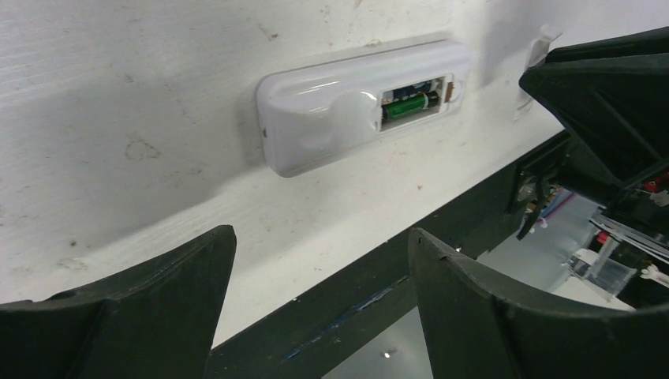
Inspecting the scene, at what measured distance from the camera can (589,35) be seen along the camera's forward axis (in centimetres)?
30.3

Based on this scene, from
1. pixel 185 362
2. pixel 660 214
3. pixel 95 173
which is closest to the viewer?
pixel 185 362

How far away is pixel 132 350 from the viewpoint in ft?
0.246

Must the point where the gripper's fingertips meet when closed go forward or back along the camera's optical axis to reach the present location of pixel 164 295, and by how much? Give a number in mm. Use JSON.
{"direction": "back", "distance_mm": 61}

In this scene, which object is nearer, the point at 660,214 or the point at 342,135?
the point at 342,135

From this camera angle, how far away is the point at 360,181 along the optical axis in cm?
22.4

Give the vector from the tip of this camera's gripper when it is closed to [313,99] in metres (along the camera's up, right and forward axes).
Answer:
(0.058, -0.003, 0.001)

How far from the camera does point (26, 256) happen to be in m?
0.133

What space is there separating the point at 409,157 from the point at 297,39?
12.1 centimetres

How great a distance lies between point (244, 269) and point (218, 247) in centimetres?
8.0

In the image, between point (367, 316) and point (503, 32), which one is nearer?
point (503, 32)

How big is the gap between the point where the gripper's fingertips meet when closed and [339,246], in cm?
10.0

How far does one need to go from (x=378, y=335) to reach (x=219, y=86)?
1.010ft

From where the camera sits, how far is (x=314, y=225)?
0.220 meters

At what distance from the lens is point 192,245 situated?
0.114m

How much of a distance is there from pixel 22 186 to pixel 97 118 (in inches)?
1.41

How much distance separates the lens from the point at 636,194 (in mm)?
322

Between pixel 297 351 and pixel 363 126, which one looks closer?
pixel 363 126

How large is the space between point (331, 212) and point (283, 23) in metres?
0.117

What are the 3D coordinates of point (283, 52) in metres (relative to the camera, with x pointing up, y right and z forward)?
(0.063, -0.022, 0.152)

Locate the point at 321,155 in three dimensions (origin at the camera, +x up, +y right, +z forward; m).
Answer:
(0.018, -0.005, 0.166)

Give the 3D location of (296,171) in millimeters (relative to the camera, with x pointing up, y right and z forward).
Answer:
(11, -18, 168)

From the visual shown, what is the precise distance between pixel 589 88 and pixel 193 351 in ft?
0.699

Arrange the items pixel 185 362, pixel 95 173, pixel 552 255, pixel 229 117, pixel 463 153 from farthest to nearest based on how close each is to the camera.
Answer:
pixel 552 255 → pixel 463 153 → pixel 229 117 → pixel 95 173 → pixel 185 362

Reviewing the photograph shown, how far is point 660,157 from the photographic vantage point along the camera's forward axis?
0.159 metres

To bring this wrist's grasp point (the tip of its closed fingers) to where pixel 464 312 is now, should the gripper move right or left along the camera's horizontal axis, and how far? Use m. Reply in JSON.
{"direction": "right", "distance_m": 0.039}

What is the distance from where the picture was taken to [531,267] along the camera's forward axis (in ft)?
1.919
